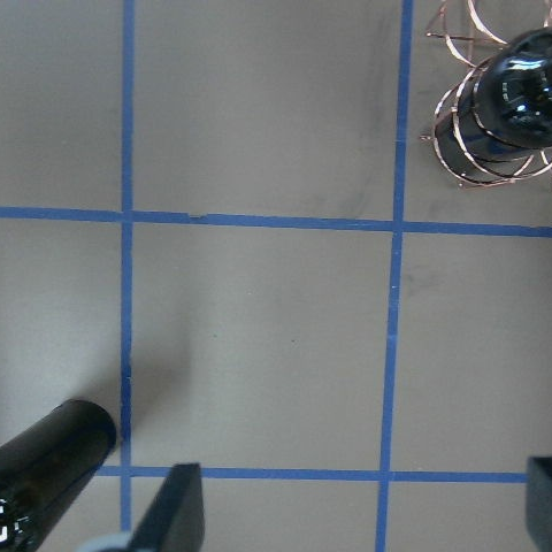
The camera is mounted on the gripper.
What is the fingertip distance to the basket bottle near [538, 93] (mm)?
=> about 244 millimeters
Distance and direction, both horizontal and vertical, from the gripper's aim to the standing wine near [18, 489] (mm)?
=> 208 millimeters to the left, then 96 millimeters down
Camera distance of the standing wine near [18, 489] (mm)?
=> about 342 millimeters
